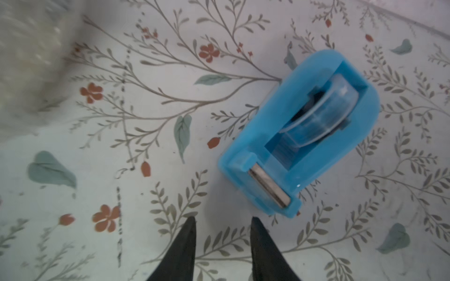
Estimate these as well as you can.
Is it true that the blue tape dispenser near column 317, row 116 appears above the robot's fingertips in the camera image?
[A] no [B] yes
B
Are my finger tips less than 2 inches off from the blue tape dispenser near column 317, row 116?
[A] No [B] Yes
A
